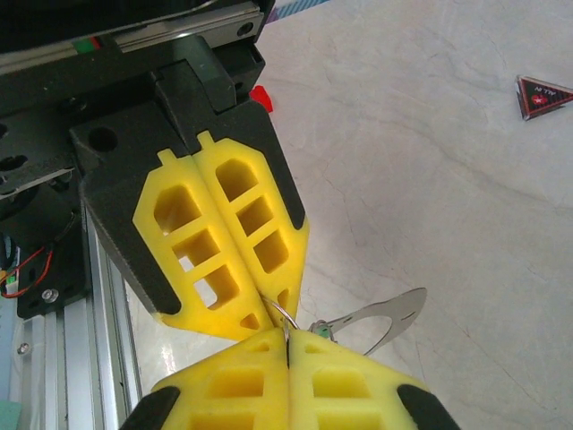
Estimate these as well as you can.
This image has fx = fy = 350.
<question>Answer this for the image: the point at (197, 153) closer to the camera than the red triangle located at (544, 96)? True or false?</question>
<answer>true</answer>
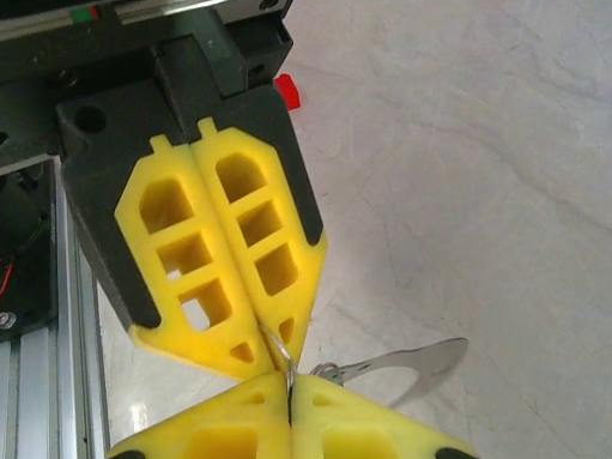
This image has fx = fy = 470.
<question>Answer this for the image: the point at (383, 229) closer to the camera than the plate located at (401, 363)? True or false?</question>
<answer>false</answer>
